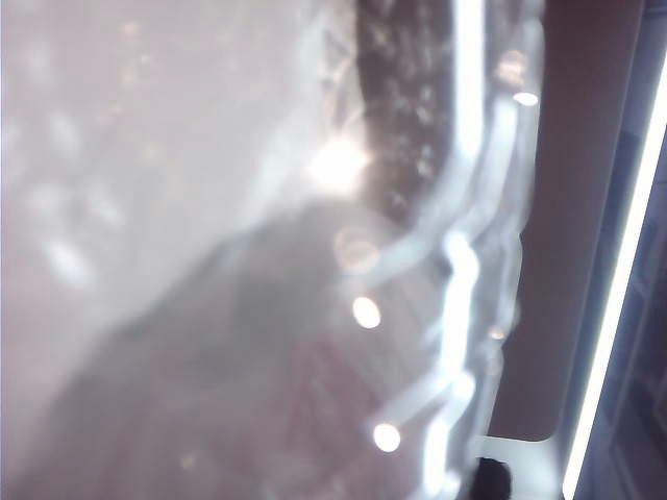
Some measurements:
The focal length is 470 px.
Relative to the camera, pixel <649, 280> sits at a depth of 299 centimetres.
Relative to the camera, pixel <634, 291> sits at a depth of 303 centimetres.
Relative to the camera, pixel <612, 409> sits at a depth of 301 centimetres.
